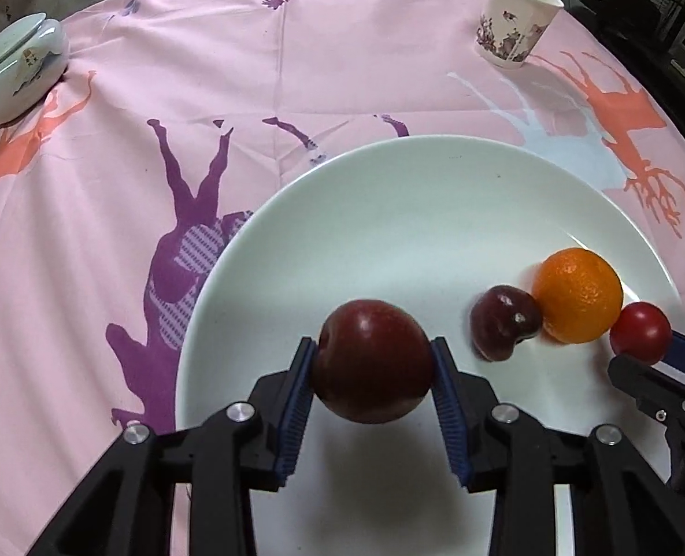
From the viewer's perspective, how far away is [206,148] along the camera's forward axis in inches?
7.89

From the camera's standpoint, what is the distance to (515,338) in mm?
135

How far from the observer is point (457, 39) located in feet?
0.895

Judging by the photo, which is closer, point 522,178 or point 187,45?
point 522,178

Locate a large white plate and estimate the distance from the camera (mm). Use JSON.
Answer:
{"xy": [418, 211], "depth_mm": 171}

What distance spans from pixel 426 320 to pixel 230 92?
0.691ft

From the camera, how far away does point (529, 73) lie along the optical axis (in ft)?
0.839

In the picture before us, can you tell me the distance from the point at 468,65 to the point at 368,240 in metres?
0.211

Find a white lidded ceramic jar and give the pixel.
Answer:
[18,67]

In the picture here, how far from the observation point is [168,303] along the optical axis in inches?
6.37

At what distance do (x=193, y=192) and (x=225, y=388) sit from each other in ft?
0.380

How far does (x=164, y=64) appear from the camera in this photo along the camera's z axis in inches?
9.64

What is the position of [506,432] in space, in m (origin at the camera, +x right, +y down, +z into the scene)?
(0.035, 0.034, 0.066)

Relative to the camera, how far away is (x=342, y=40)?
0.858ft

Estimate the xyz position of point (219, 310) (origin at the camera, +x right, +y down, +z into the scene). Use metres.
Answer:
(-0.047, 0.013, 0.131)

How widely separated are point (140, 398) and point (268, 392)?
0.290 feet

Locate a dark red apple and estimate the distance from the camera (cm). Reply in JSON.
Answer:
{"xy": [371, 360], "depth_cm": 9.7}

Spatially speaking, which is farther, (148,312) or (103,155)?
(103,155)

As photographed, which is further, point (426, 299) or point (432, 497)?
point (426, 299)

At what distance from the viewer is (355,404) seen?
0.100m
